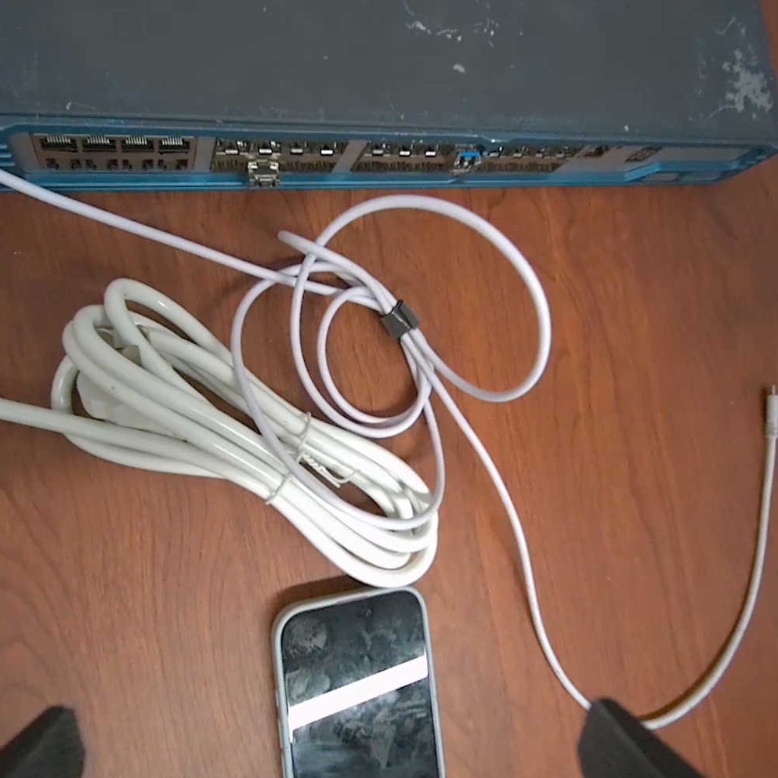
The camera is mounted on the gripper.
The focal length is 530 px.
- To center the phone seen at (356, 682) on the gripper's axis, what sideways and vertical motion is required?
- It's 0.008m right and 0.120m down.
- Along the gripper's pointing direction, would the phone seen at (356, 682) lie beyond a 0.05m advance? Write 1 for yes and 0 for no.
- 1
